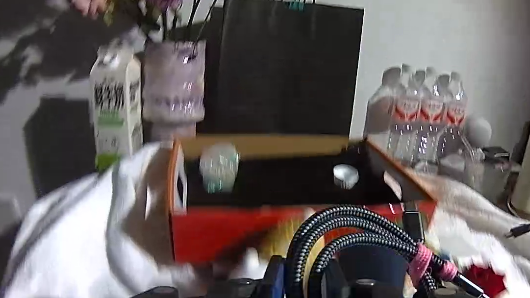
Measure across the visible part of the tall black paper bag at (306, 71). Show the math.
Physical span ≈ 24.6 cm
Edge pixels: (218, 63), (356, 76)
Span in pixels = √((356 - 218)² + (76 - 63)²) = 139 px
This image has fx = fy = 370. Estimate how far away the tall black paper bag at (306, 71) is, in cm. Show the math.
Depth = focal length × physical span / span in pixels = 370 × 24.6 / 139 = 65.5 cm
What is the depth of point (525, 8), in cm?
73.7
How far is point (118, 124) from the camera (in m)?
0.556
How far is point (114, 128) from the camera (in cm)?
55.7
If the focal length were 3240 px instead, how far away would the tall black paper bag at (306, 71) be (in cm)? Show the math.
Depth = focal length × physical span / span in pixels = 3240 × 24.6 / 139 = 573.4 cm
